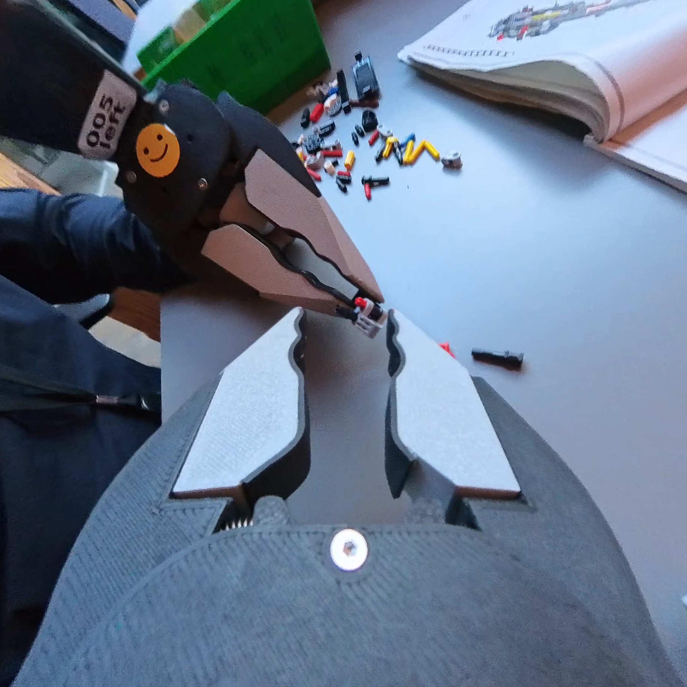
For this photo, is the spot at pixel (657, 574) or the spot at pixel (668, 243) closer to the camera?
The spot at pixel (657, 574).
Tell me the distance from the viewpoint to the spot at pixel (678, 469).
11.4 centimetres.
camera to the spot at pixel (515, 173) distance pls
20.4 centimetres.
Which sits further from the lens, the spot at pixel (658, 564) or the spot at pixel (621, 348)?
The spot at pixel (621, 348).
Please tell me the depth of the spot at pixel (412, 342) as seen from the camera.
10.9 centimetres.
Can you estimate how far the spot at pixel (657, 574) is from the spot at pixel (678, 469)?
3.9 centimetres.
